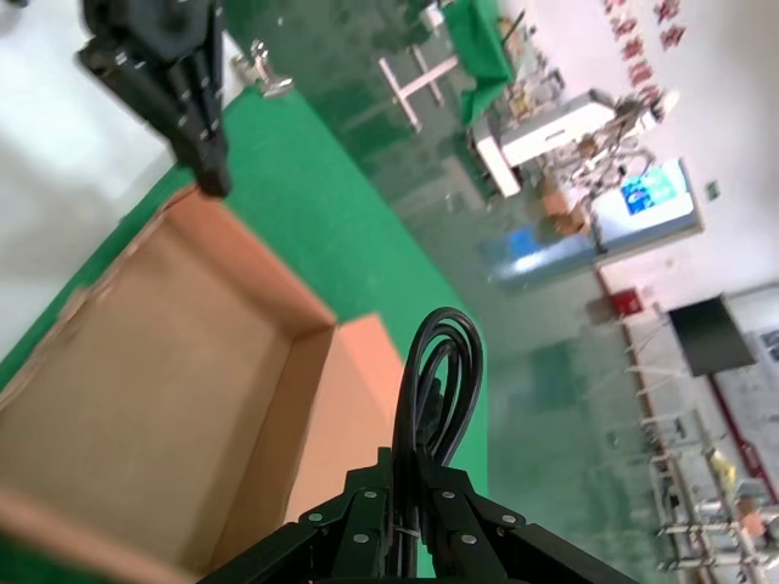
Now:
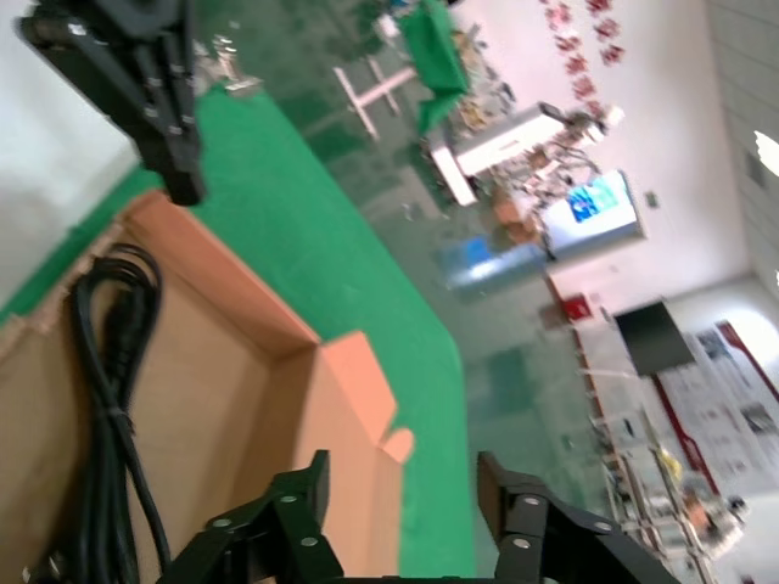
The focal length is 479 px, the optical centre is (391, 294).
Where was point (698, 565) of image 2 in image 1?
[751, 573]
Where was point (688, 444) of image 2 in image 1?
[745, 449]
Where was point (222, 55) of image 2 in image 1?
[257, 59]
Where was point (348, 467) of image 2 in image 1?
[361, 437]
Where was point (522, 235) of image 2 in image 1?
[570, 227]
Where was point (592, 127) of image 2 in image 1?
[644, 113]
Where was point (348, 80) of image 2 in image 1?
[392, 72]
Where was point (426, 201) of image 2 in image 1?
[470, 191]
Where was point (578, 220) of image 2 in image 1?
[632, 212]
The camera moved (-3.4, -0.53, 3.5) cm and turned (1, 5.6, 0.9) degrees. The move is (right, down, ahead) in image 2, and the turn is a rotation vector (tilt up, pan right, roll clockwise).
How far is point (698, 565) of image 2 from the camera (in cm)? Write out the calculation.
Same point in image 1: (751, 573)
Lens distortion: small
With the camera's turn undone = (751, 573) rotated by (-1, -5.6, -0.9) degrees = (690, 561)
Disparity in x = 690 - 698 = -8 px, too small to triangulate
Estimated depth ≈ 367.4 cm
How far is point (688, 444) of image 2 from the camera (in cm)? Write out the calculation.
Same point in image 1: (745, 449)
Lens distortion: small
With the camera's turn undone = (745, 449) rotated by (-1, -5.6, -0.9) degrees = (681, 443)
Disparity in x = 681 - 688 = -7 px, too small to triangulate
Estimated depth ≈ 465.3 cm
